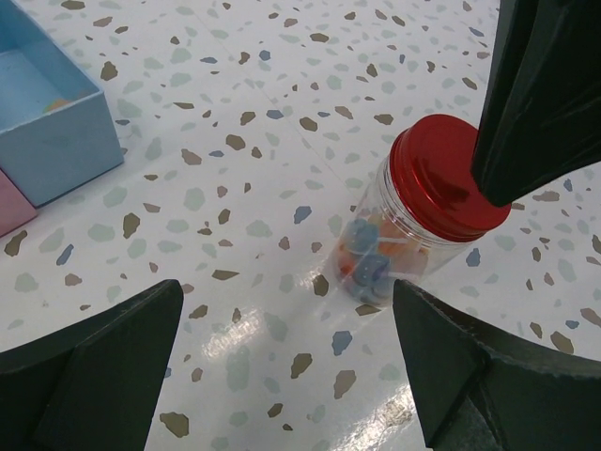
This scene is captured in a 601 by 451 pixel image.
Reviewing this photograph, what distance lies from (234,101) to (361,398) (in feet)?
0.884

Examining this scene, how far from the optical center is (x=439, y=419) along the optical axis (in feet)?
0.325

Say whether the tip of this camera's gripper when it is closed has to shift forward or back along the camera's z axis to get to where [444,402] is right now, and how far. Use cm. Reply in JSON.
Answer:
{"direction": "back", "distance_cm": 5.2}

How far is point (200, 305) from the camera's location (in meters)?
0.248

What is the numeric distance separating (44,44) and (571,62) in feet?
1.039

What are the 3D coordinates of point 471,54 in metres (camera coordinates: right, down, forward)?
(0.197, -0.207, 0.432)

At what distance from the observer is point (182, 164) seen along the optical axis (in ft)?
0.976

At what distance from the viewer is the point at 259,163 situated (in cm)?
31.0

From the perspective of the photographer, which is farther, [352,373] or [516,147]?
[352,373]

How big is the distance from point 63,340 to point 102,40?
36.2 centimetres

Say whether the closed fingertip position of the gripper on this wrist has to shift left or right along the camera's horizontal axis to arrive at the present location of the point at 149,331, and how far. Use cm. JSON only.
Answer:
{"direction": "left", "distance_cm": 4.2}

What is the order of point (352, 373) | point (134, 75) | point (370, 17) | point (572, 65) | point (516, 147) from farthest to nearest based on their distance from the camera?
point (370, 17), point (134, 75), point (352, 373), point (516, 147), point (572, 65)

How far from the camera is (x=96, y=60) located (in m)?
0.335

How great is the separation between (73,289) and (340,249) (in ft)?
0.592

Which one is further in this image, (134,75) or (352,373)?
(134,75)

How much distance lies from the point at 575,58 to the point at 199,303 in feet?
0.758

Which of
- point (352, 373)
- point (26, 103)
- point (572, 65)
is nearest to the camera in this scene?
point (572, 65)

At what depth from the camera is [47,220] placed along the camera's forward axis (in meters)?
0.258

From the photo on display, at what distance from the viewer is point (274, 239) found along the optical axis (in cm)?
28.0

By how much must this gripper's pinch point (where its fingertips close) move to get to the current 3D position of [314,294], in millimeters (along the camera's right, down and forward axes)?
(14, 23, 116)

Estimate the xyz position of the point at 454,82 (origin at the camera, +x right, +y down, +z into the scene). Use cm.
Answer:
(16.4, -16.2, 40.3)

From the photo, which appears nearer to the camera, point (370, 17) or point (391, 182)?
point (391, 182)

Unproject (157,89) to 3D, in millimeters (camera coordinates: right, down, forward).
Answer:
(-136, -126, 331)

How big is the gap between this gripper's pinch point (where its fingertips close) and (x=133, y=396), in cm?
6.5

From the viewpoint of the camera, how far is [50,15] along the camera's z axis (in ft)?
1.157

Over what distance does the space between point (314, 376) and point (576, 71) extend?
8.18 inches

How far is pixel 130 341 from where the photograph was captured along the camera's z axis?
104 millimetres
